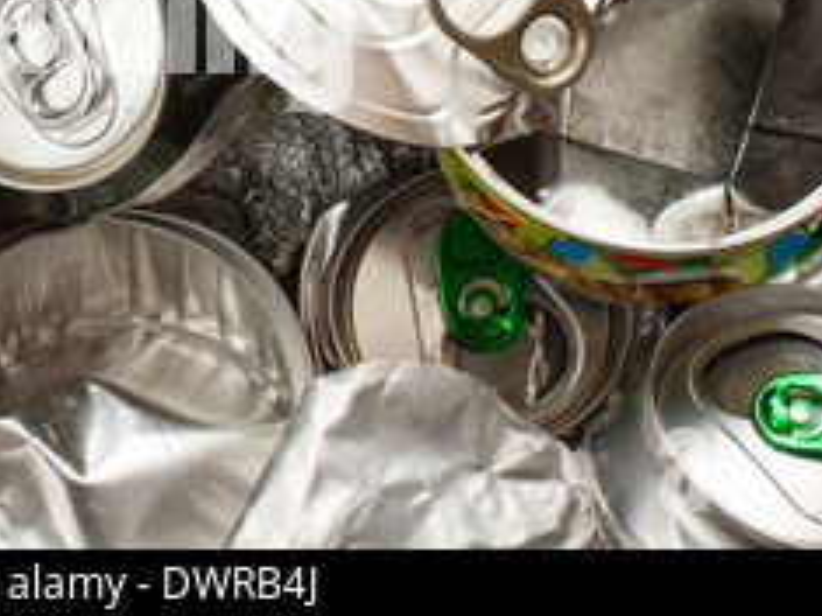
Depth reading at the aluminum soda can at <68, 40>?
The depth is 40.3cm.
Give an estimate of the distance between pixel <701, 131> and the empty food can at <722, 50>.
Roughly 1.6cm.
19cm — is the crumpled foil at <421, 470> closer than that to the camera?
no
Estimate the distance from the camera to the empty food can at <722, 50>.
42.3cm.
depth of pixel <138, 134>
About 39.5cm from the camera.
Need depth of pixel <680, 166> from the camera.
About 41.7cm from the camera.
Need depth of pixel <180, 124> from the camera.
It's about 39.5cm away.
